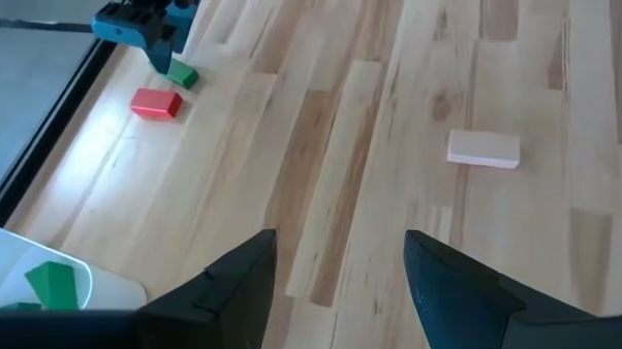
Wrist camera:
If this photo were mirrored by mistake, on which side of the green block at (50,278) would the natural wood block at (486,149) appear, left or right?
Answer:
left
If a pointer landed on the red block at (155,103) when it was meant for the green block at (50,278), which direction would correct it, right or left?
Answer:
left
With y growing downward, would a filter keeping objects whose y is smaller than the y of the green block at (50,278) keep the red block at (155,103)?
Answer:
yes
Hand placement for shoving the red block at (155,103) away from the gripper: left or right side of it, from the camera's view?
Answer:
right
Would a line sliding down from the top of the photo reach the natural wood block at (486,149) before the green block at (50,278)?
Answer:
yes
